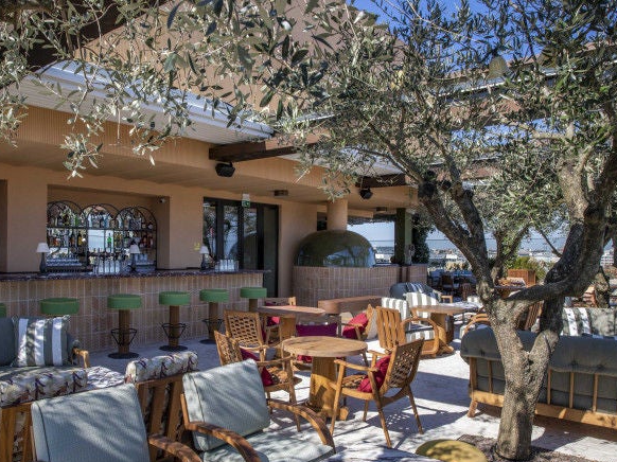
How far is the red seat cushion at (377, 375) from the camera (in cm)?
500.8
